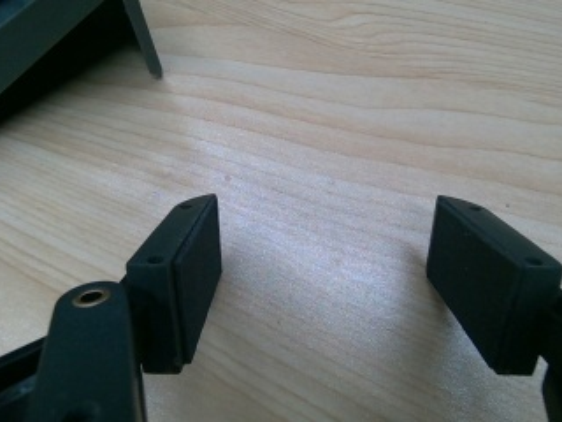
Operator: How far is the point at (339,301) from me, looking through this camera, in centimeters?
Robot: 10.1 centimeters
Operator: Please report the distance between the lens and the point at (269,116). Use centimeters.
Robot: 13.2 centimeters
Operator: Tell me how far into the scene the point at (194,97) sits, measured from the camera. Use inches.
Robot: 5.4 inches
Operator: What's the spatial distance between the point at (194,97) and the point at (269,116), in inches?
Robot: 1.1 inches
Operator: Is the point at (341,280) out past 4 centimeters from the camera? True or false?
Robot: True
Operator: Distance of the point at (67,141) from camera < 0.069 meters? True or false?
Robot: False
